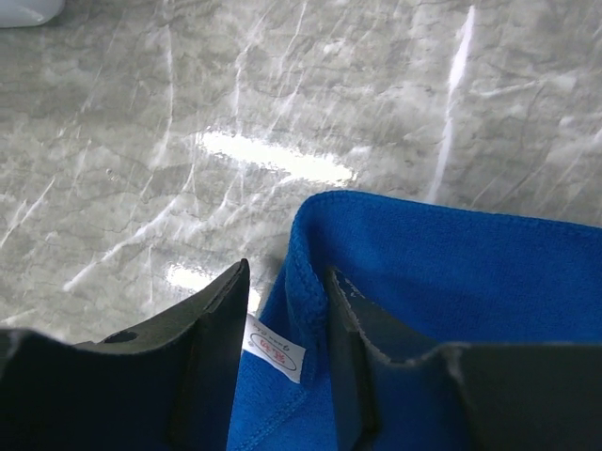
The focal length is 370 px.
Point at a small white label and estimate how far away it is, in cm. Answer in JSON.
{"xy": [264, 343], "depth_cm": 15.3}
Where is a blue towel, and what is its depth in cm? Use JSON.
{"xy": [465, 276], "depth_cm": 14.5}
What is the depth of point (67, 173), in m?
0.184
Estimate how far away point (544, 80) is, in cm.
13.9
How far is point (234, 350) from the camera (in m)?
0.122
